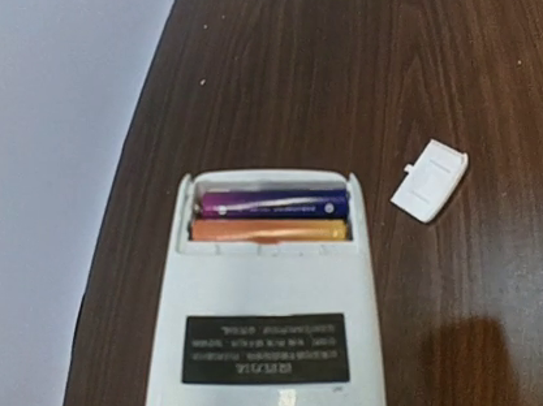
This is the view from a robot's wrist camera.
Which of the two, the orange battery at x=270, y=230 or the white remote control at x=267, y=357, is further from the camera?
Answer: The orange battery
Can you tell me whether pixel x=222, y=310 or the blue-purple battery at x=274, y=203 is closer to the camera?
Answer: Pixel x=222, y=310
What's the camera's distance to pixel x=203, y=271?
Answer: About 10.7 cm
